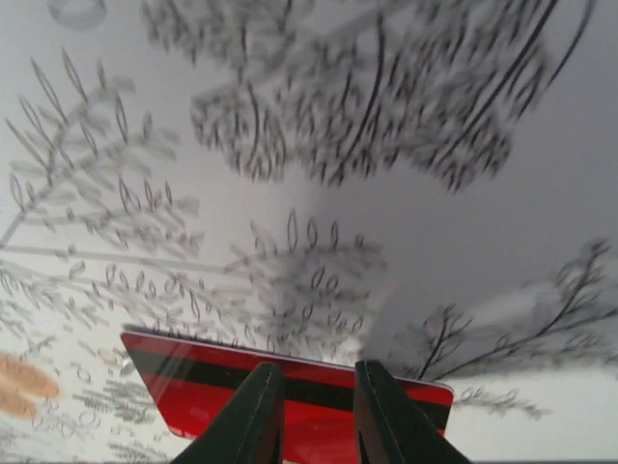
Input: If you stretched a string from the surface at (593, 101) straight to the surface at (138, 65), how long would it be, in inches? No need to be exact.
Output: The distance is about 2 in.
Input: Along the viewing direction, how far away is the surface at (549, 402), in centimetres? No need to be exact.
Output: I'd say 8 cm.
